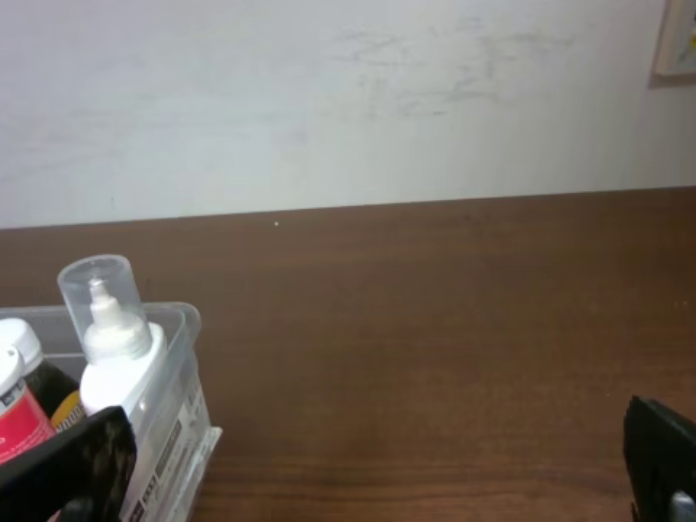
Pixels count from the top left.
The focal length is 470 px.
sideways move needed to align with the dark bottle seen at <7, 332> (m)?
Estimate: 0.171 m left.

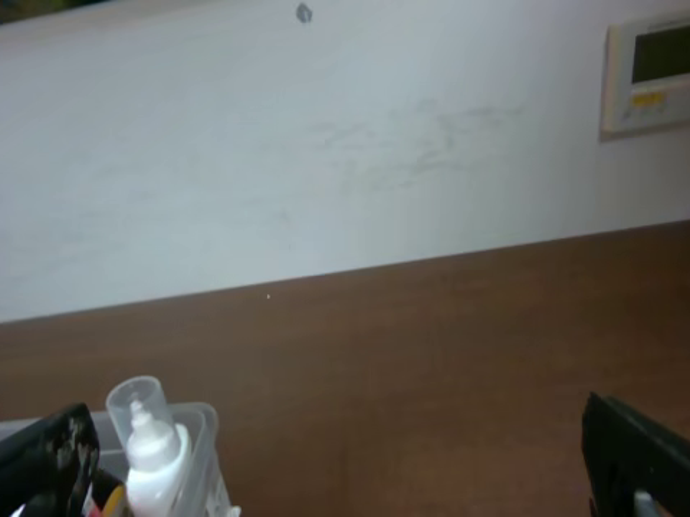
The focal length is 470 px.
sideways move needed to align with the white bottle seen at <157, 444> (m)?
Estimate: 0.092 m left.

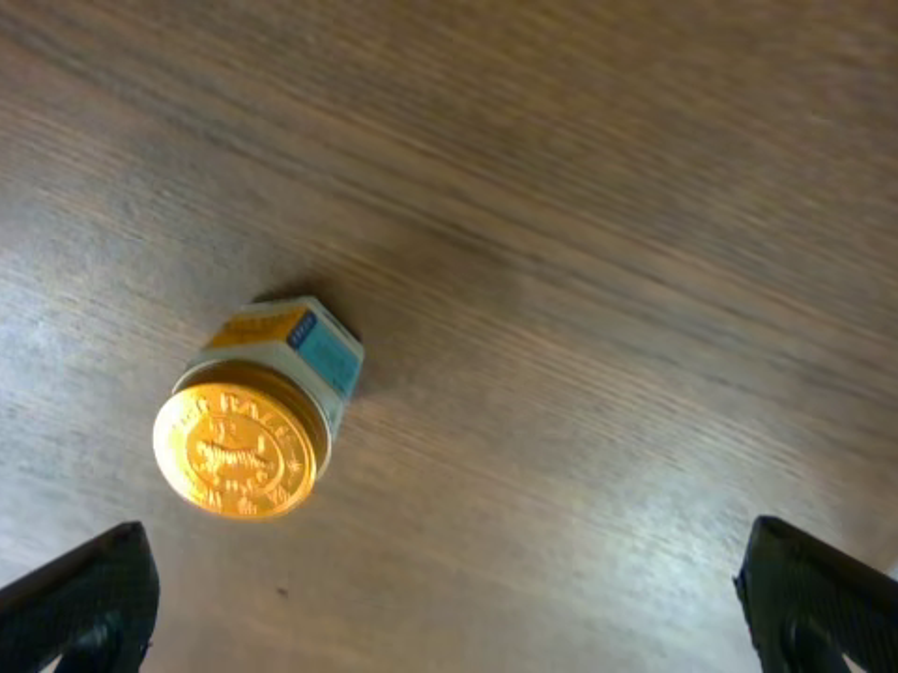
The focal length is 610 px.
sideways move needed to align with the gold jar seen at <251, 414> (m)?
Estimate: 0.044 m left.

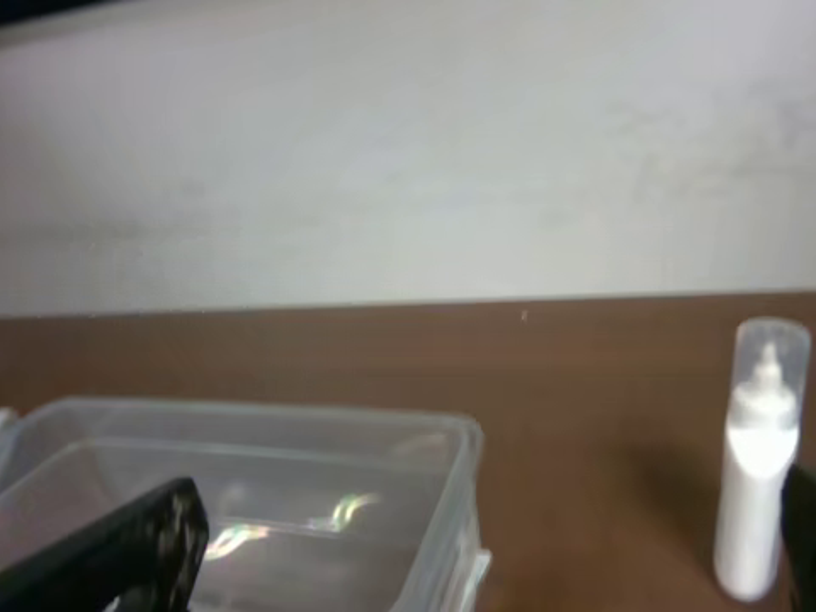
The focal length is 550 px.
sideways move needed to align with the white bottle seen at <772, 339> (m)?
Estimate: 0.135 m right.

